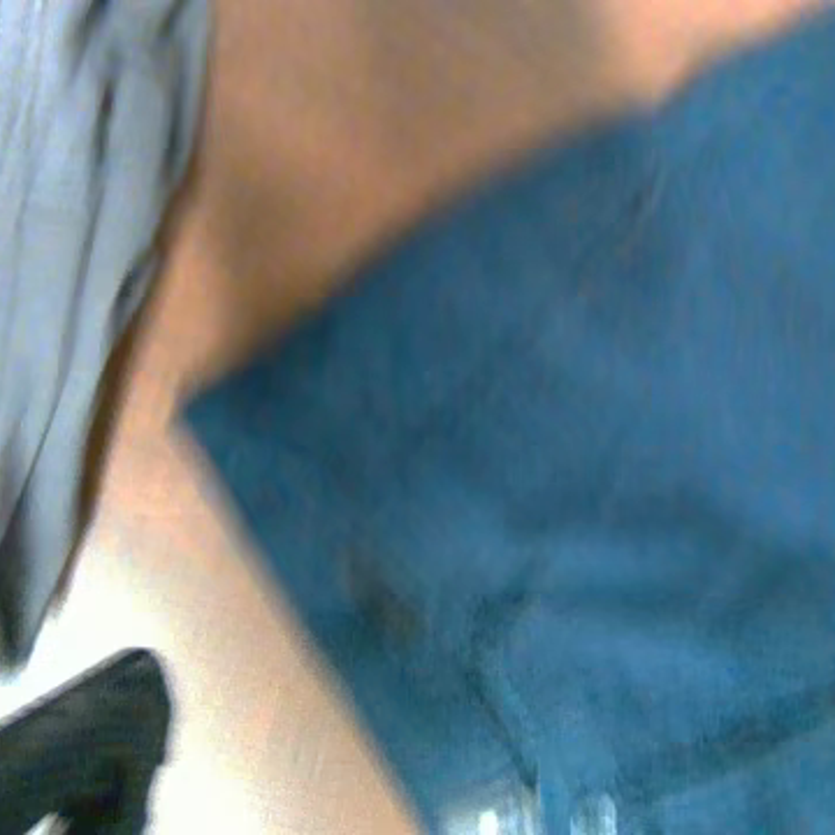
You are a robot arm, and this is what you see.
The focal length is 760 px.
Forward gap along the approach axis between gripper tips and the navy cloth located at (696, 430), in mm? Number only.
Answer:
203
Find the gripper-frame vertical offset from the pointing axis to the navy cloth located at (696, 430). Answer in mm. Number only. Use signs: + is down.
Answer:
67
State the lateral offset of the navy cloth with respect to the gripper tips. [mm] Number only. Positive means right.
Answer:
77
